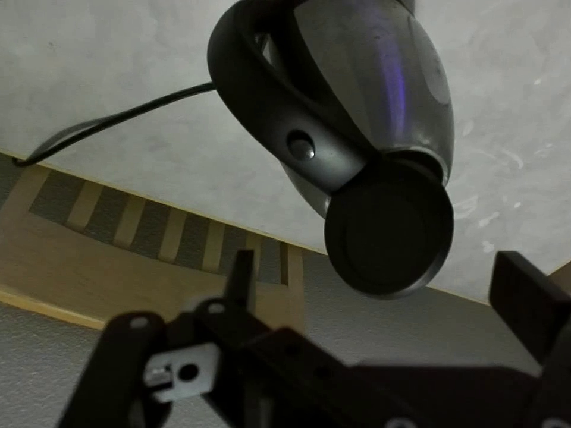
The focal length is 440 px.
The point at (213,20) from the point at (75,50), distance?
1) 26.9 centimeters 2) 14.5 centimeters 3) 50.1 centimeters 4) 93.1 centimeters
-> 2
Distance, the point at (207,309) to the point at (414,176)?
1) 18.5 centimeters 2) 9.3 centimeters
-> 1
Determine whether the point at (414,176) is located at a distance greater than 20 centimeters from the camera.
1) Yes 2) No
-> 1
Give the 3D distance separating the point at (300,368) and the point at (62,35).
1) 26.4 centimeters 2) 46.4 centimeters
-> 2
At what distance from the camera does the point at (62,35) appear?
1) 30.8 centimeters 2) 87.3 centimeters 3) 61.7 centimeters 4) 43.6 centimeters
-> 4
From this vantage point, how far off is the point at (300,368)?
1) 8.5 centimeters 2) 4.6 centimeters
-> 1
